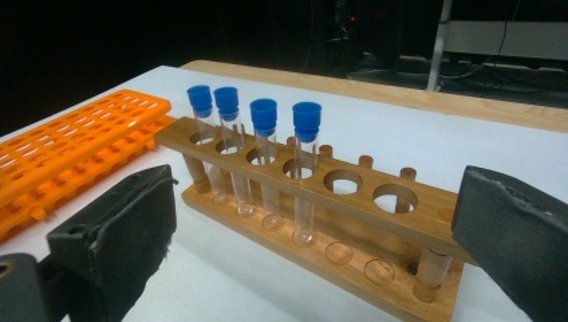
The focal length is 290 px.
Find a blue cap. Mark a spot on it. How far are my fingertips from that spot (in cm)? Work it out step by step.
Where the fingertips would meet: at (306, 177), depth ≈ 11.2 cm
Blue cap: at (306, 110), depth ≈ 16.1 cm
Forward = object depth − fingertip depth = 16.1 − 11.2 = 4.9 cm
Right of the fingertips ≈ 0.4 cm
Down from the fingertips ≈ -3.4 cm
Distance = √(forward² + right² + down²) = √(4.9² + 0.4² + (-3.4)²) = 6.0 cm
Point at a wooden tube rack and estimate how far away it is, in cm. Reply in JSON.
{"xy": [367, 248], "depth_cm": 21.4}
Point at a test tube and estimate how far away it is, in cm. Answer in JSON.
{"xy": [225, 94], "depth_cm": 19.2}
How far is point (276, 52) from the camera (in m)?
1.616
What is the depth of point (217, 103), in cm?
19.6
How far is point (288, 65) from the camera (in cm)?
164.1
